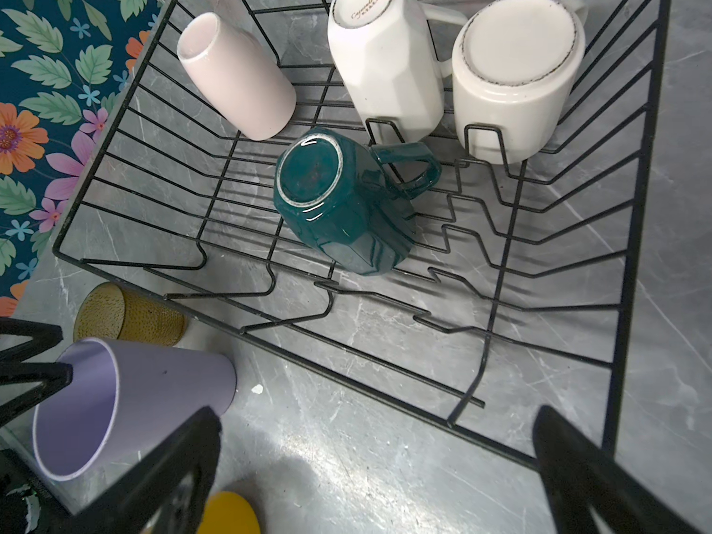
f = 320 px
Q1. In this wrist-cam shot, is the pale pink mug at (236,76) on the left or the right side of the fingers?
A1. Left.

Q2. Determine the left-right offset of the lilac tumbler at (139,387) from the fingertips. Use cm.
A2. Left: 16.7 cm.

Q3. How far should the hand move laterally to line up with the dark green mug at (343,208)? Use cm.
A3. Left: 1.5 cm.

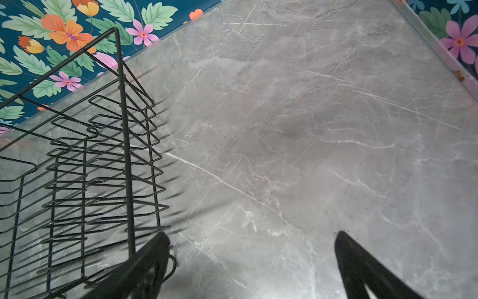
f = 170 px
Q4. In this wrist-cam shot, is the dish rack at (82,208) on the left or the right side of the fingers?
A4. Left.

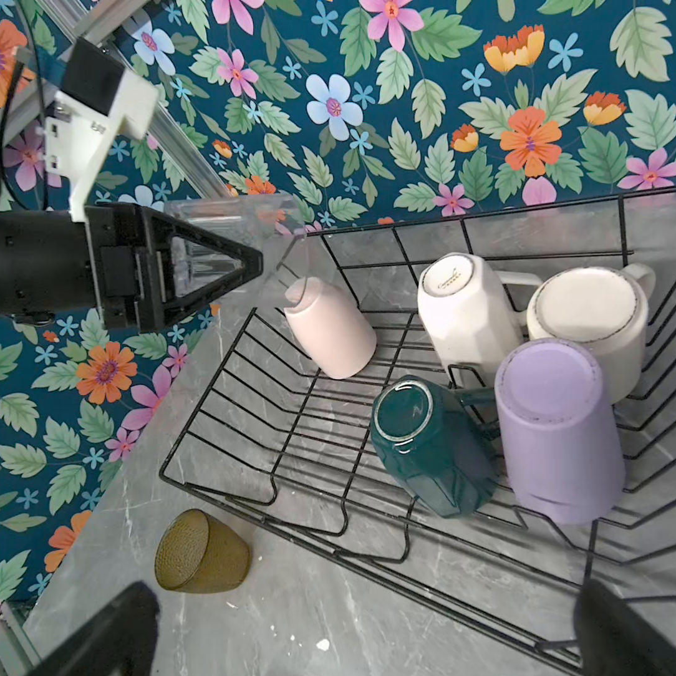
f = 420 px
Q5. In this wrist-cam shot, is the dark green mug at (434,450) on the left or the right side of the fingers?
A5. Right.

